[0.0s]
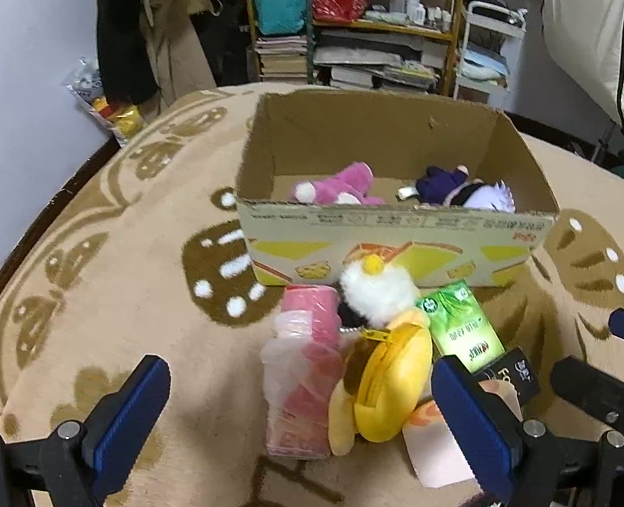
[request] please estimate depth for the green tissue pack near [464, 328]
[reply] 237 mm
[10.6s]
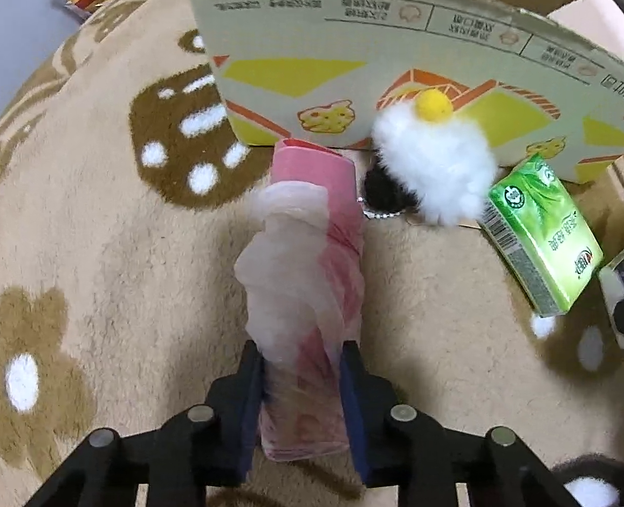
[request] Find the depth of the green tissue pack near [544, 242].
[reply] 135 mm
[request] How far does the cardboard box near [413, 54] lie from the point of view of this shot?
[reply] 107 mm
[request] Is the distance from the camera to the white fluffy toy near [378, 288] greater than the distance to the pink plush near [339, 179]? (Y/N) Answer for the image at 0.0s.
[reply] N
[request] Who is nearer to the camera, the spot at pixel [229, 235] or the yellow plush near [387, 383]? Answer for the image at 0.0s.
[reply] the yellow plush near [387, 383]
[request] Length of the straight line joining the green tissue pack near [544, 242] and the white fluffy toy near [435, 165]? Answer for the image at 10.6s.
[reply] 71 mm
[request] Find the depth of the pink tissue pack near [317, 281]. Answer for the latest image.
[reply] 120 mm
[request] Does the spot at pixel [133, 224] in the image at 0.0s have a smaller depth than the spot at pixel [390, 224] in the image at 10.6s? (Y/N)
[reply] N
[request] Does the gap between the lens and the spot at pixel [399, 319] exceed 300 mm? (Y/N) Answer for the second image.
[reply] N
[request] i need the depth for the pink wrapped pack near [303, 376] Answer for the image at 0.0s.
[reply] 222 mm
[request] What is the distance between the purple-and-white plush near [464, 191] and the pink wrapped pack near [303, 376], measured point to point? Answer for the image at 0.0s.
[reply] 223 mm
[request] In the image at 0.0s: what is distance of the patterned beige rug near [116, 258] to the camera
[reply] 310 mm
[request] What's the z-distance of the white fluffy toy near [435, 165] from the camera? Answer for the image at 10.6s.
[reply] 125 mm
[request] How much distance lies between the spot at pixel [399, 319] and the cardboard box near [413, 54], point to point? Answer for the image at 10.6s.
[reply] 116 mm
